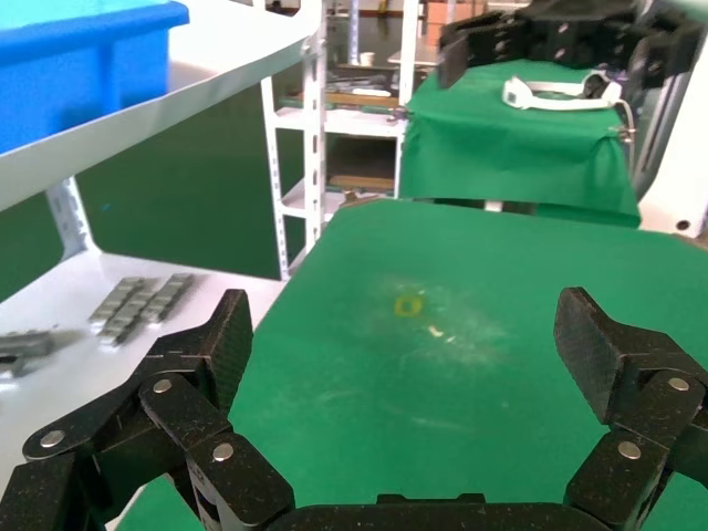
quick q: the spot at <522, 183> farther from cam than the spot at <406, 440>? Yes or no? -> yes
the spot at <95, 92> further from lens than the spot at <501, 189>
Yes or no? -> no
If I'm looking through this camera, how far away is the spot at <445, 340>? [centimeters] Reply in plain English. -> 52 cm.
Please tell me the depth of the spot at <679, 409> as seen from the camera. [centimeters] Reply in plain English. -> Looks like 9 cm.
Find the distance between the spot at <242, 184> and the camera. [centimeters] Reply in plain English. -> It's roughly 255 cm from the lens.
